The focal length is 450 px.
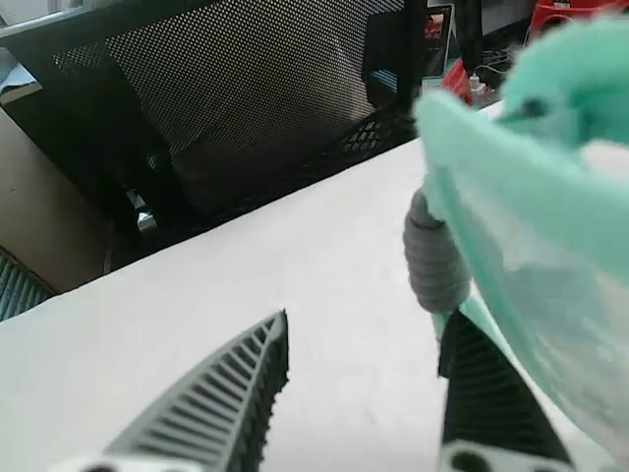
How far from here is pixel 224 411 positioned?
0.113 meters

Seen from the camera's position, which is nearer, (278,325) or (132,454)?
(132,454)

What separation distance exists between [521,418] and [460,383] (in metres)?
0.017

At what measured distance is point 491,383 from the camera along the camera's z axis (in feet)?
0.397

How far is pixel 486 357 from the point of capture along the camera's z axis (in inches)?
5.07

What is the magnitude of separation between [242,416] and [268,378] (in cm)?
2.1

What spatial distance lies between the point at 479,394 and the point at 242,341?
6.8 cm

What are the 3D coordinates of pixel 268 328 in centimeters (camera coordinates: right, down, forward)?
(-1.2, 3.3, 14.8)

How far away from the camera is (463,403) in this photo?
116 millimetres

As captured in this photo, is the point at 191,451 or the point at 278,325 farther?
the point at 278,325

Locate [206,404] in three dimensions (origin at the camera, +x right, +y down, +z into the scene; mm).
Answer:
(-25, 44, 113)

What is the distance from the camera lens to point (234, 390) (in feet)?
0.388

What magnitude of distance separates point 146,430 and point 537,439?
0.092 m

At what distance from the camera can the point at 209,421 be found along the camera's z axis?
11.0cm

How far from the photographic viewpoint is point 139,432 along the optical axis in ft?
0.344

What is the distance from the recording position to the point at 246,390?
0.120 meters

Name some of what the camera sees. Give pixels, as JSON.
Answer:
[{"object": "pouch", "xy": [531, 226]}]
